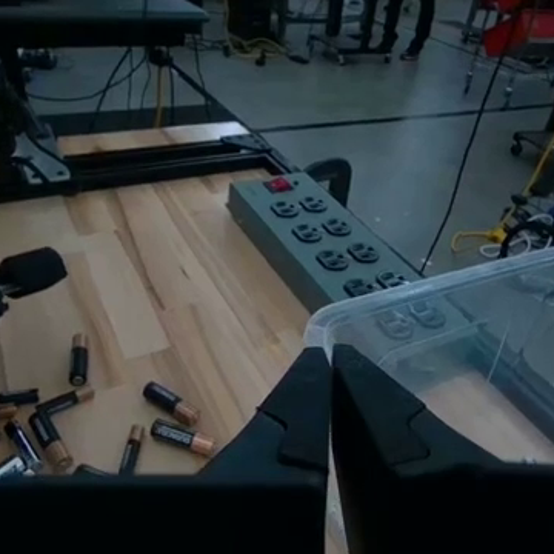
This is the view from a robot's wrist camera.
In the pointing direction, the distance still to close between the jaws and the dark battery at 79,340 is 29.3 centimetres.
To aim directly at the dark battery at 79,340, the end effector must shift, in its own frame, down.
